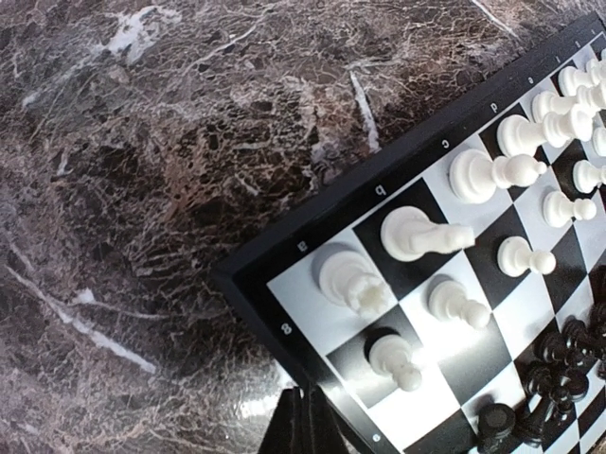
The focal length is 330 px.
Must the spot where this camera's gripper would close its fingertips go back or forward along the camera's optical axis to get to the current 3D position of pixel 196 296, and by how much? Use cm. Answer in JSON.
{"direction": "forward", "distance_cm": 2.5}

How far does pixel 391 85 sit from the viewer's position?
0.120 metres

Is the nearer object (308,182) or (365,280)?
(365,280)

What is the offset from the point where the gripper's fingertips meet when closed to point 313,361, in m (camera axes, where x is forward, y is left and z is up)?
(0.013, -0.004, 0.008)

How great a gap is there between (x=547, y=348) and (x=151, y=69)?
21.3cm

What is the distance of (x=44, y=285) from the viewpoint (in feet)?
0.363

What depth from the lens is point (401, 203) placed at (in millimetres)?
105

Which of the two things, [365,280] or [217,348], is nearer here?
[365,280]

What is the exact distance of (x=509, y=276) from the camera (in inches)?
4.40

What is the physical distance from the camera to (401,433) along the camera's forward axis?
0.364 feet

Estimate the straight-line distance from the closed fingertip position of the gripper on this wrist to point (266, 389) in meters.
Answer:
0.035

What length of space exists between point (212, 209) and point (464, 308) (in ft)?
0.318

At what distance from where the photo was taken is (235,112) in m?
0.115

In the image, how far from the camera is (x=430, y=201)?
10.6 cm

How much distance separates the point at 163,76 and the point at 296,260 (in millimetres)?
88

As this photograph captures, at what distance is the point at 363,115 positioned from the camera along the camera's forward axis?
12.0cm

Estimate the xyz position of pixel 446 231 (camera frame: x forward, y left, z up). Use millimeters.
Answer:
(82, -41, -1)

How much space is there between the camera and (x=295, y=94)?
117 mm

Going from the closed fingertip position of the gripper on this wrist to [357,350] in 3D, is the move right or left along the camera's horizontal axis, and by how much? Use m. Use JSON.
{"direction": "right", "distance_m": 0.019}

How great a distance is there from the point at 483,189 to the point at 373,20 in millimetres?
85

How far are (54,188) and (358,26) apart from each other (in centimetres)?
14.5

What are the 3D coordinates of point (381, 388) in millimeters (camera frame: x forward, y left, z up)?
(109, -32, -60)

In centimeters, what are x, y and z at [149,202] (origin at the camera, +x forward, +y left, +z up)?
(11.4, 5.5, 1.0)

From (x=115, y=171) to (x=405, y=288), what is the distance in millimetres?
116
